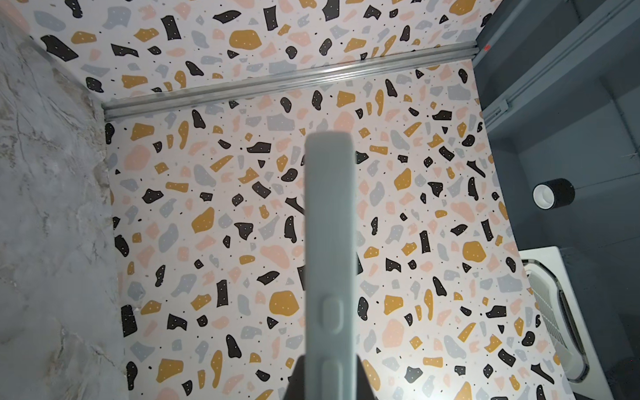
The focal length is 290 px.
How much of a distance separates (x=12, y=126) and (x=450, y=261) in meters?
0.854

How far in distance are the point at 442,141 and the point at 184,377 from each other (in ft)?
2.631

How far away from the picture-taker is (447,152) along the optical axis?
785 mm

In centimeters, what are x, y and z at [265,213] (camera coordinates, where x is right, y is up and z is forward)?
(-13.0, -3.1, 70.7)

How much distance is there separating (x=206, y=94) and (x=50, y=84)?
284 mm

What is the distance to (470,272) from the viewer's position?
745 mm

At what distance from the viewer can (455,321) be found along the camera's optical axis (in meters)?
0.713

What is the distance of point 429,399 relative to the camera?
0.664 meters

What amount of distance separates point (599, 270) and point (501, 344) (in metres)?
1.968

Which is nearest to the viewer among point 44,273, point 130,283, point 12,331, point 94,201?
point 12,331

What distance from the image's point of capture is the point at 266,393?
626mm

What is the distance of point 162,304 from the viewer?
0.641 metres

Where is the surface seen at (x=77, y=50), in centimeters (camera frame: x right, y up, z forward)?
(-44.0, 25.4, 54.7)

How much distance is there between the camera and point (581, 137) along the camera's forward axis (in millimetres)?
2374

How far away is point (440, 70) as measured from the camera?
809mm

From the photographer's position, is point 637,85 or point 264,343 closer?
point 264,343

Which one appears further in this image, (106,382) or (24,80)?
(106,382)

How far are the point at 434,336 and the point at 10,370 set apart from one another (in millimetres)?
732

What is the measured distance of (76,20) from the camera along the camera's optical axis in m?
0.494

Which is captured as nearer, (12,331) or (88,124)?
(12,331)

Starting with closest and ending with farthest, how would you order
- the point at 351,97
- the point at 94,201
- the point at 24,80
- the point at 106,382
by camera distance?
the point at 24,80 → the point at 106,382 → the point at 94,201 → the point at 351,97

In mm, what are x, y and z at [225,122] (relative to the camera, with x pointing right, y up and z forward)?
(-233, 179, 735)

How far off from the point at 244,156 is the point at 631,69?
2.728m
